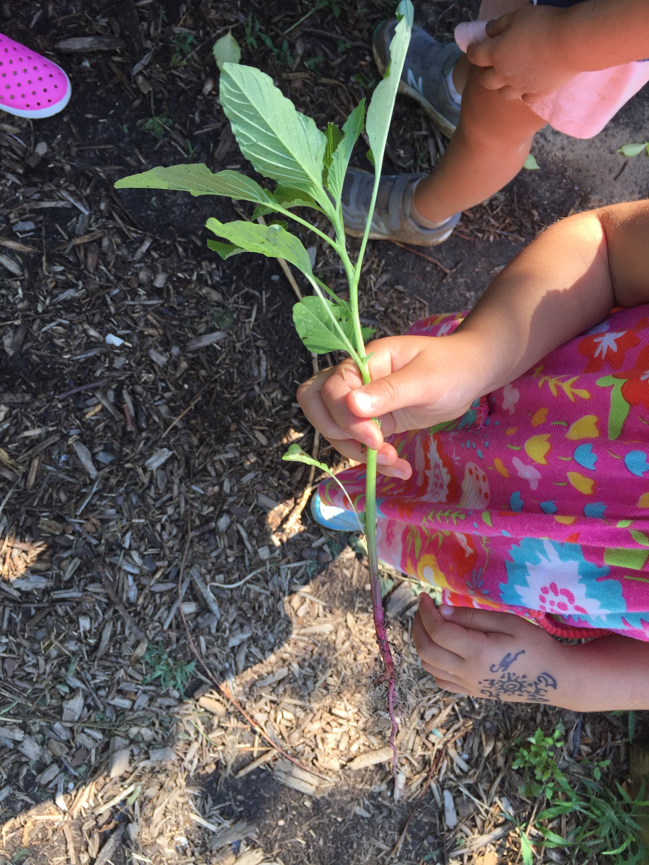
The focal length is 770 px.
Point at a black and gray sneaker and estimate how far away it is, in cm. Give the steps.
Position in the image: (389, 209)
Edge pixels: (343, 189), (448, 236)
Apparent size = √((448 - 343)² + (236 - 189)²) = 115 px
Real size ≈ 12.3 cm
Depth = focal length · real size / apparent size = 770 · 12.3 / 115 = 82.4 cm
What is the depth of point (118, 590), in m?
0.750
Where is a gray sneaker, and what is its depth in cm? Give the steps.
Position in the image: (423, 72)
Edge pixels: (387, 21), (457, 124)
Apparent size = √((457 - 387)² + (124 - 21)²) = 125 px
Real size ≈ 13.4 cm
Depth = focal length · real size / apparent size = 770 · 13.4 / 125 = 82.5 cm
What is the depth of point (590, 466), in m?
0.537
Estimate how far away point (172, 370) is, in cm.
77.5
